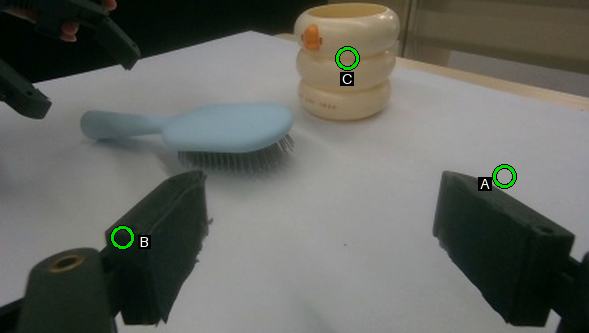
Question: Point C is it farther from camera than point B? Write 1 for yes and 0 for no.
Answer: 1

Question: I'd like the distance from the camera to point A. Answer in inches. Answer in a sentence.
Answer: It's 9.3 inches away.

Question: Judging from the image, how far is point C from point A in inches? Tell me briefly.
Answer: Close to 6.5 inches.

